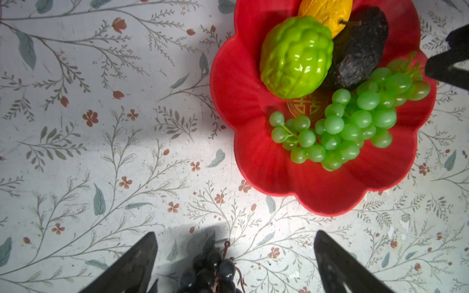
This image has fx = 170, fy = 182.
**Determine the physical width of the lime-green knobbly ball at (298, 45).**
That'd be about 68 mm.

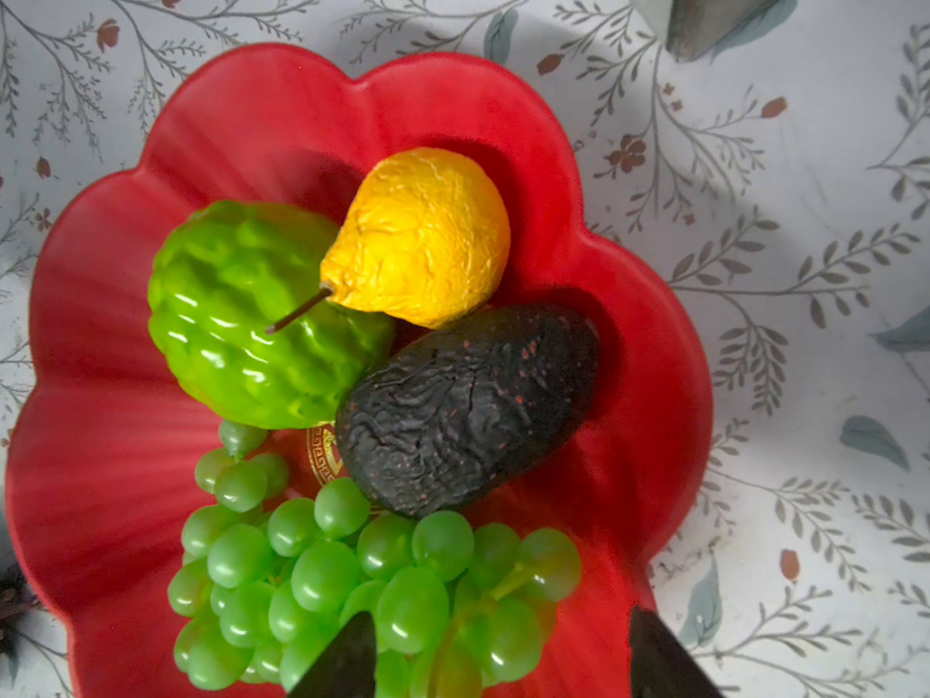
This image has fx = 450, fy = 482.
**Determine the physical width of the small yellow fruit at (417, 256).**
That'd be about 48 mm.

